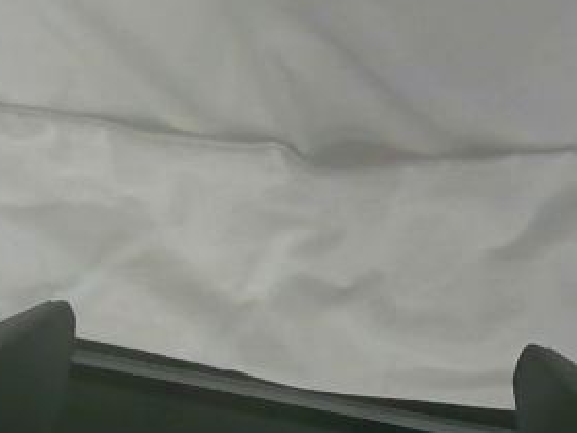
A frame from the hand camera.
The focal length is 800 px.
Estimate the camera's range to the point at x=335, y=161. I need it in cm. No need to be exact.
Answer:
27 cm
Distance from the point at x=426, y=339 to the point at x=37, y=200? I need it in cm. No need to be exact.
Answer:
16 cm
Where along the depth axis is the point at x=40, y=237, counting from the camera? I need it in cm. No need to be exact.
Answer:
32 cm
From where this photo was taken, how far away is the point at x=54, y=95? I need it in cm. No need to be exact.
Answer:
29 cm
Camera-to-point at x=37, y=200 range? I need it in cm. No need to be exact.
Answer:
31 cm
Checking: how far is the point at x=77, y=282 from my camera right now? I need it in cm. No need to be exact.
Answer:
32 cm
